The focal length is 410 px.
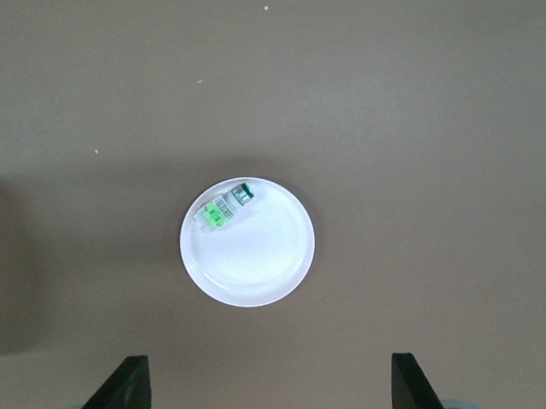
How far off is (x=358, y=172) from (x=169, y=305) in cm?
33.2

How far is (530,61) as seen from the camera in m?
0.544

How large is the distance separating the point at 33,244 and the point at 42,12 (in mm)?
305

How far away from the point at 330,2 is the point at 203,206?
0.316 meters

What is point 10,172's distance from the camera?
0.569 metres

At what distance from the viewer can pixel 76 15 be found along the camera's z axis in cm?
53.8

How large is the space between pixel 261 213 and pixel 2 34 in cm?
39.9

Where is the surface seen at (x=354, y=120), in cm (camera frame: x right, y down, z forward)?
(11.2, -11.5, 55.7)

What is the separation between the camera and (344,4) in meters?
0.534

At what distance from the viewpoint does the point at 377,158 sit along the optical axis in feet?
1.854

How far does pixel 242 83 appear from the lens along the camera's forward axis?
55.0 cm

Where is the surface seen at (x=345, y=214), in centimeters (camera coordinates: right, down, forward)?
(10.3, 1.4, 57.8)

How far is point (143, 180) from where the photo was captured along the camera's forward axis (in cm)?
57.1

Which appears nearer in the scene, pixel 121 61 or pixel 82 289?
pixel 121 61

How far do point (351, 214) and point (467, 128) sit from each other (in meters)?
0.201

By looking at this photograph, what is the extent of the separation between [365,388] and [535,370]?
0.275 m

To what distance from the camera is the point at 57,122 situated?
0.559m

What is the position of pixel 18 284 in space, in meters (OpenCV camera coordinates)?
(-0.357, 0.113, 0.593)

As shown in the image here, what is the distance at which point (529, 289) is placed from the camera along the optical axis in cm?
59.5

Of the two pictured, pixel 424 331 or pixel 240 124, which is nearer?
pixel 240 124
